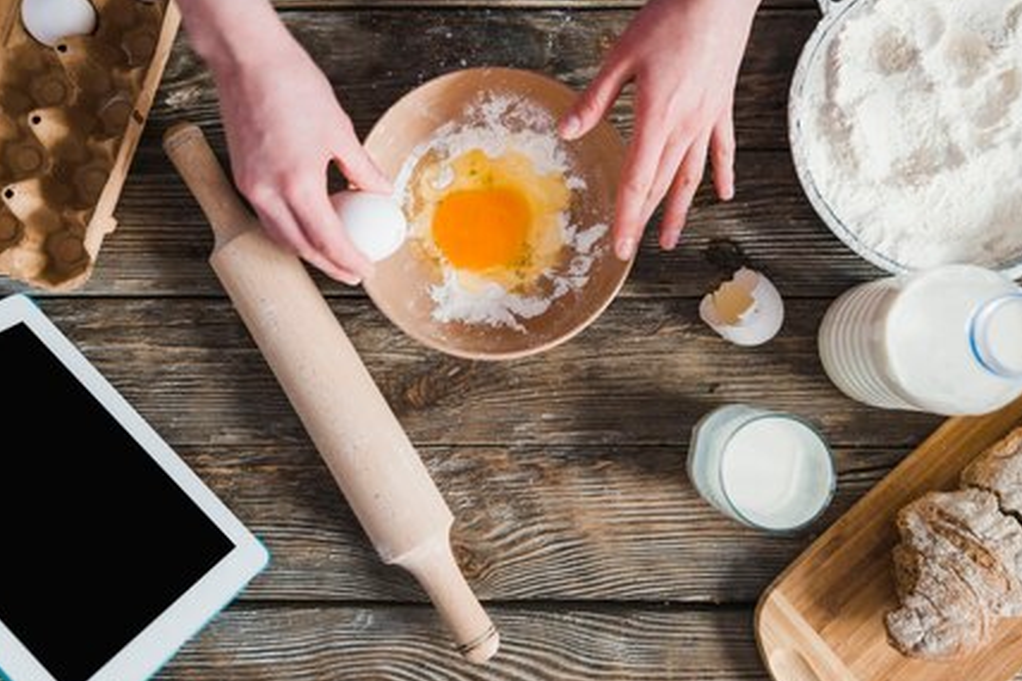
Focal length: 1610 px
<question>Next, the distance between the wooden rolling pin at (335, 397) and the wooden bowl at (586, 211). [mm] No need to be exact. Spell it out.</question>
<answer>two hundred seven millimetres</answer>
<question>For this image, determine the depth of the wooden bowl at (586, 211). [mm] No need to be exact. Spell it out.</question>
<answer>one thousand sixty-nine millimetres</answer>
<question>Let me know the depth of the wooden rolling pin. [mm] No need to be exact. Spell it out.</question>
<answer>one thousand twelve millimetres</answer>
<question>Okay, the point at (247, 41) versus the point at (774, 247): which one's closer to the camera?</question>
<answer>the point at (247, 41)</answer>
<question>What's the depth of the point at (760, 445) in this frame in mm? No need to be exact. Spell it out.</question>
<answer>one thousand fifty millimetres</answer>
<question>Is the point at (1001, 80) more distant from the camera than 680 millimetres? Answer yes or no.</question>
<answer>yes</answer>
